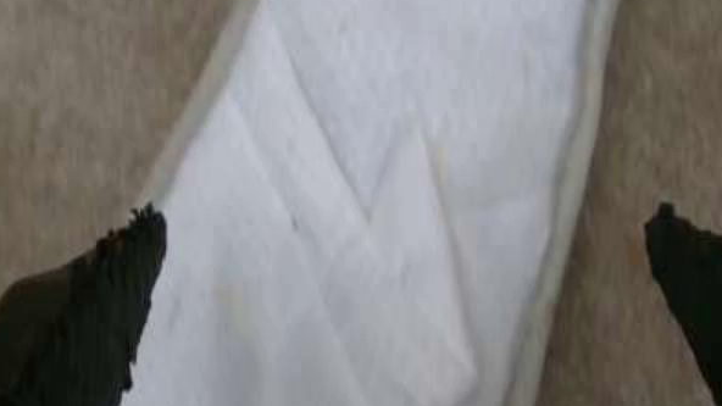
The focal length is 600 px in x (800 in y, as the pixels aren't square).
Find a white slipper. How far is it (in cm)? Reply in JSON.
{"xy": [366, 184], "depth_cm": 15.5}
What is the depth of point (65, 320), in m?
0.09
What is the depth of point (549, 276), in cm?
15.0
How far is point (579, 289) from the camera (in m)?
0.15
